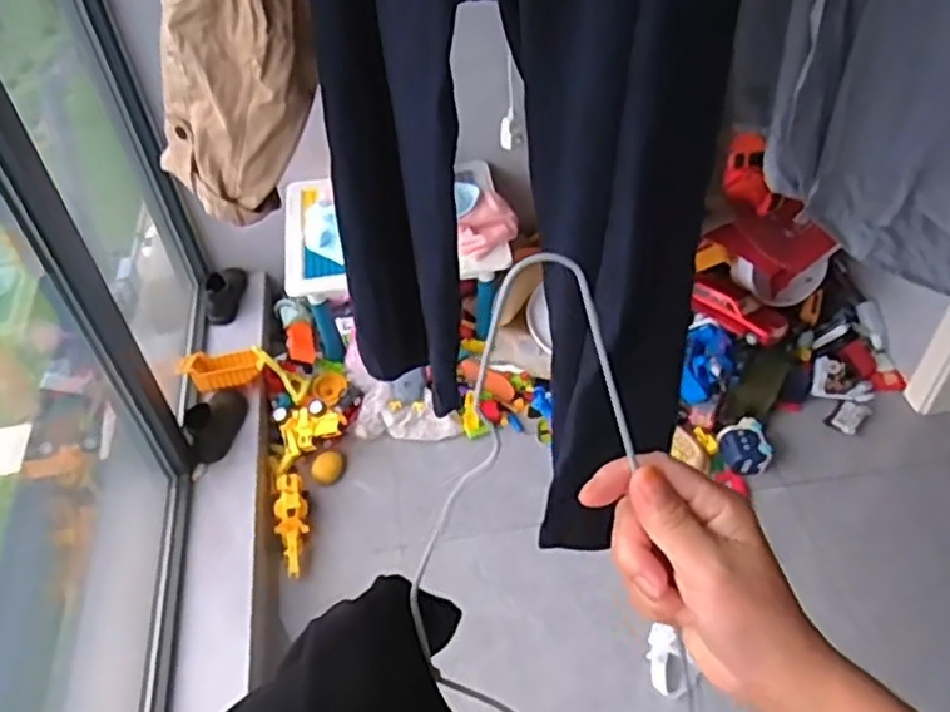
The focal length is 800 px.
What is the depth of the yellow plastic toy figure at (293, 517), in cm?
163.4
